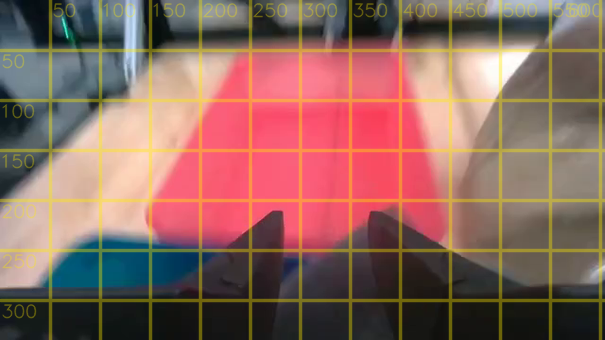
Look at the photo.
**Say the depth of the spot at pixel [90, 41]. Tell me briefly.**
Roughly 618 mm from the viewpoint.

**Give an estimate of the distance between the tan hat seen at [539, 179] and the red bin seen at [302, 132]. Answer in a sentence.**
It's about 228 mm.

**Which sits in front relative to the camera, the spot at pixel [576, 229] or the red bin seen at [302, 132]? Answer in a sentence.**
That's the spot at pixel [576, 229].

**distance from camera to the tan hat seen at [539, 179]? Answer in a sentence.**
The camera is 216 mm from the tan hat seen at [539, 179].

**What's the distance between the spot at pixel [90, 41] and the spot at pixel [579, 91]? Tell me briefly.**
About 773 mm, straight-line.

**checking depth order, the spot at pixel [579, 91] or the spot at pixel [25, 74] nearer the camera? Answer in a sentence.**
That would be the spot at pixel [579, 91].

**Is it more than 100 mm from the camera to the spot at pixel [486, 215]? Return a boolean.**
True

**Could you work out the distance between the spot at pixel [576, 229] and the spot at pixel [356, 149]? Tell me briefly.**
roughly 190 mm

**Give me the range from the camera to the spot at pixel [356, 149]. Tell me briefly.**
Looks like 333 mm.

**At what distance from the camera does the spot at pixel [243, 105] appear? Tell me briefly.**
Approximately 375 mm.

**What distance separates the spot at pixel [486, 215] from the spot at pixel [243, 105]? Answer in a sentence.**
I'd say 280 mm.

